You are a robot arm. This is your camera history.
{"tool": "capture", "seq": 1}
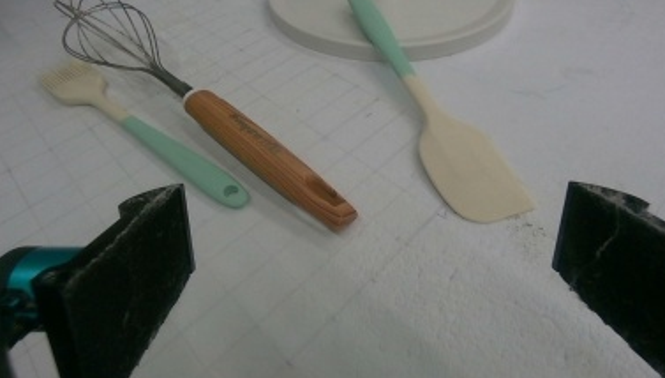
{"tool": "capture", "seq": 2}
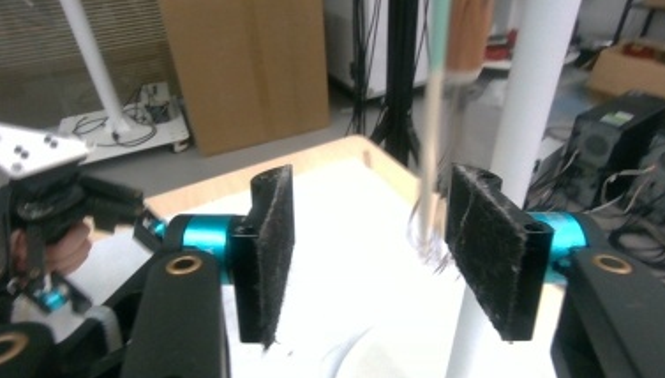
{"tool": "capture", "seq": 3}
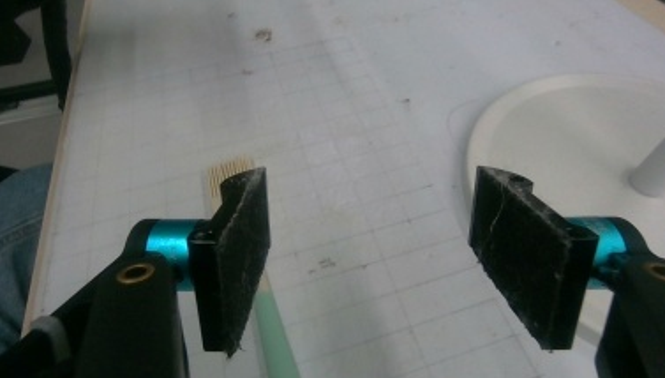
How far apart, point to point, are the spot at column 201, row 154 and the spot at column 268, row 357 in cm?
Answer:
approx 14.9 centimetres
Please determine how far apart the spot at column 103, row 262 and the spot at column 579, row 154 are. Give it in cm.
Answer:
Approximately 30.0 centimetres.
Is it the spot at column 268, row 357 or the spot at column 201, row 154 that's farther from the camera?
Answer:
Probably the spot at column 201, row 154.
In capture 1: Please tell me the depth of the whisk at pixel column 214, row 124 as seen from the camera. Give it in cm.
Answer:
20.6 centimetres from the camera.
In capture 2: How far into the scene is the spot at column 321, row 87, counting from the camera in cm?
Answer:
Close to 207.7 centimetres.
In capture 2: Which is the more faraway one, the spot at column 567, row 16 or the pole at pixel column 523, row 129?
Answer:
I think the pole at pixel column 523, row 129.
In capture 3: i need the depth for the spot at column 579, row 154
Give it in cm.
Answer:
24.2 centimetres, roughly.
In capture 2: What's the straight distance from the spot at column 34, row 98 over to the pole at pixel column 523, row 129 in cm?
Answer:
Estimated: 271.7 centimetres.
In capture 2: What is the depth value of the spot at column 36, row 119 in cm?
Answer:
Roughly 221.0 centimetres from the viewpoint.
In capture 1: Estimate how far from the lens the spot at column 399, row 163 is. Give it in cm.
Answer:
20.7 centimetres, roughly.
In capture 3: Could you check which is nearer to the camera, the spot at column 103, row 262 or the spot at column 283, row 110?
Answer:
The spot at column 103, row 262 is nearer the lens.
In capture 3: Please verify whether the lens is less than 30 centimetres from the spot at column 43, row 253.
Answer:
yep
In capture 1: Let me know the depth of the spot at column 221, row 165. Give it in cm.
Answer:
Approximately 21.4 centimetres.
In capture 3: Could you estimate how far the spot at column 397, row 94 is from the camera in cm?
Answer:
29.9 centimetres or so.
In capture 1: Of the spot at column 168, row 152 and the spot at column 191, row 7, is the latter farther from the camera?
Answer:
yep
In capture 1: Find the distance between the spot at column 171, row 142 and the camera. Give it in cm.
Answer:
It's roughly 22.2 centimetres from the lens.
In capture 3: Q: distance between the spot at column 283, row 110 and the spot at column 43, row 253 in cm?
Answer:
~18.2 centimetres
